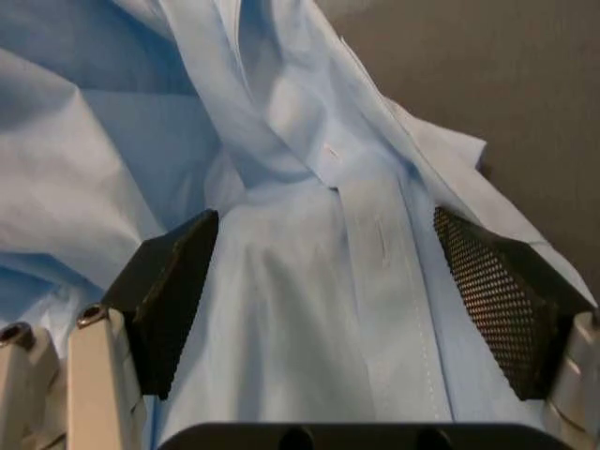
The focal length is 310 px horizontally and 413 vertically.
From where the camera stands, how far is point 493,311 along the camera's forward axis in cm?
9.5

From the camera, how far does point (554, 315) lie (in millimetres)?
75

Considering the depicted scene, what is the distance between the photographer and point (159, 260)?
9.6cm

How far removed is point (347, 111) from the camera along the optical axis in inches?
6.45

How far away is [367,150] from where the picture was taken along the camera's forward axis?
16.5 centimetres

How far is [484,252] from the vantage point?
3.91 inches

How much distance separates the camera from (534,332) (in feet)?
0.260

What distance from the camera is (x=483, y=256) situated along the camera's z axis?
0.099 meters

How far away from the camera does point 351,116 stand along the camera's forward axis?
0.164 meters
